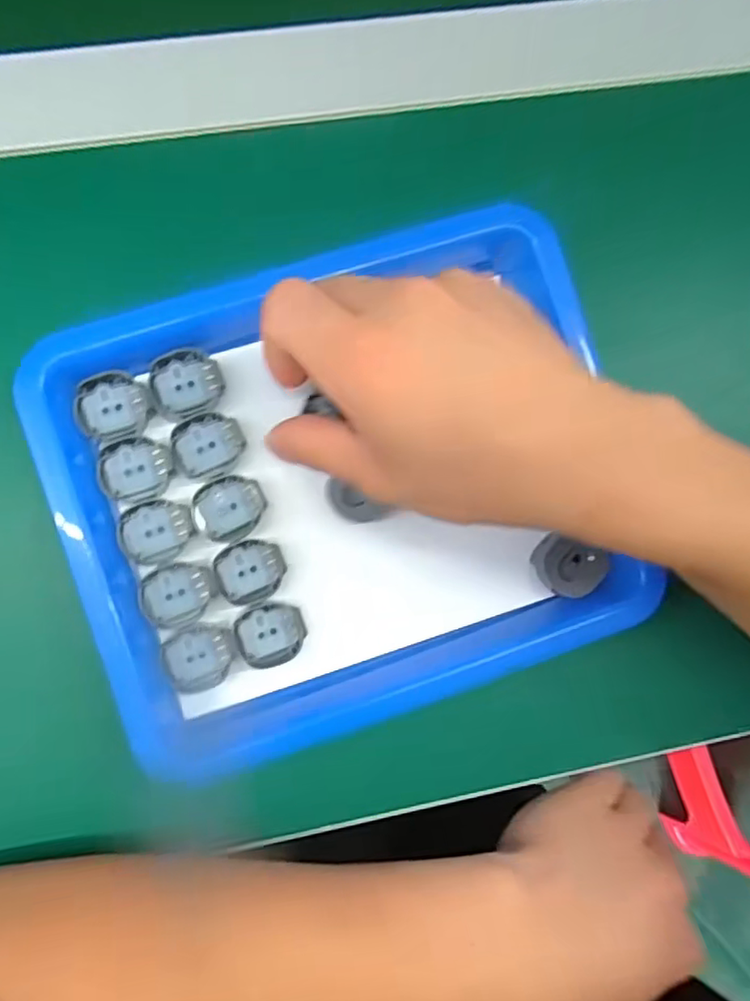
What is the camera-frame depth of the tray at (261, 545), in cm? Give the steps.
Edges: (58, 538), (594, 359)
True size across the view ≈ 22.5 cm
Size in the image = sqrt((594 - 58)^2 + (538 - 359)^2) = 565 px
Focal length ≈ 620 px
Depth = focal length * true size / size in the image = 620 * 22.5 / 565 = 24.7 cm
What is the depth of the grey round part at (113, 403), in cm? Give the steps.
Edges: (75, 407), (151, 407)
True size across the view ≈ 3.0 cm
Size in the image = 151 - 75 = 76 px
Depth = focal length * true size / size in the image = 620 * 3.0 / 76 = 24.5 cm
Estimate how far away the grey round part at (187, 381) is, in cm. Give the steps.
Edges: (148, 385), (225, 385)
True size across the view ≈ 3.1 cm
Size in the image = 225 - 148 = 77 px
Depth = focal length * true size / size in the image = 620 * 3.1 / 77 = 25.0 cm
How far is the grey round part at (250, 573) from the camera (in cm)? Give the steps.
Edges: (213, 569), (286, 569)
True size across the view ≈ 2.9 cm
Size in the image = 286 - 213 = 73 px
Depth = focal length * true size / size in the image = 620 * 2.9 / 73 = 24.6 cm
